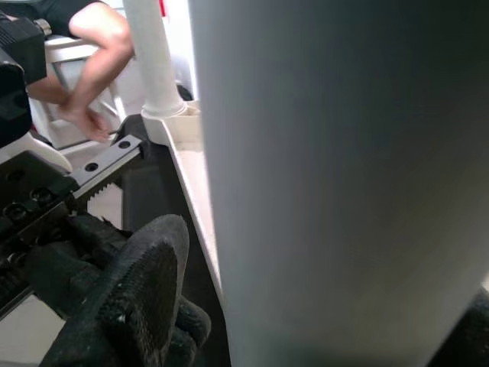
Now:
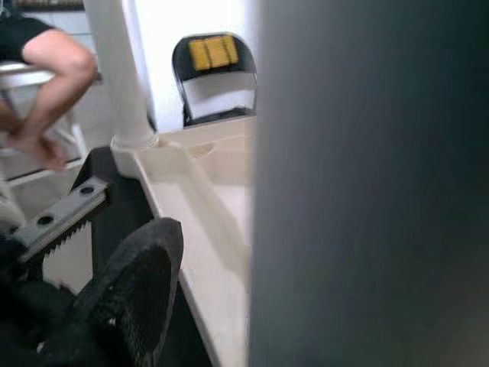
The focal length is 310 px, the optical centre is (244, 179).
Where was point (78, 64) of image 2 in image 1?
[119, 37]
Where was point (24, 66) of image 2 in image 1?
[71, 41]
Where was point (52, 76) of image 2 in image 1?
[96, 49]
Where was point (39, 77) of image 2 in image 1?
[85, 51]
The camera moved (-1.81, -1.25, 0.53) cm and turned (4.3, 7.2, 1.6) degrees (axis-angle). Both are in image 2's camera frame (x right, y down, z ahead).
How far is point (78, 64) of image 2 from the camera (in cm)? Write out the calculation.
Same point in image 1: (119, 37)
Lens distortion: small
Corrected for the turn = (119, 37) rotated by (-4.3, -7.2, -1.6) degrees = (72, 61)
Parallax in x = 72 - 78 = -6 px, too small to triangulate
Depth ≈ 89.4 cm
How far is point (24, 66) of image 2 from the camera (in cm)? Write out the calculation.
Same point in image 1: (71, 41)
Lens distortion: small
Corrected for the turn = (71, 41) rotated by (-4.3, -7.2, -1.6) degrees = (18, 64)
Parallax in x = 18 - 24 = -6 px, too small to triangulate
Depth ≈ 90.2 cm
